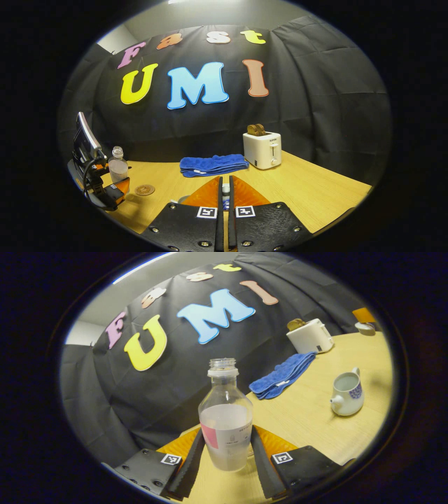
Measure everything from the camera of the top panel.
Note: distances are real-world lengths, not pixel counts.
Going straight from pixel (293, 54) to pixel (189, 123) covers 98.7 centimeters.
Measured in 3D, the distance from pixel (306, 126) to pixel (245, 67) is 60.7 centimeters.
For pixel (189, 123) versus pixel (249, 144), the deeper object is pixel (189, 123).
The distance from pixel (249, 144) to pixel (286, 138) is 33.3 centimeters.
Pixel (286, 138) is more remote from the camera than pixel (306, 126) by 10.2 centimeters.
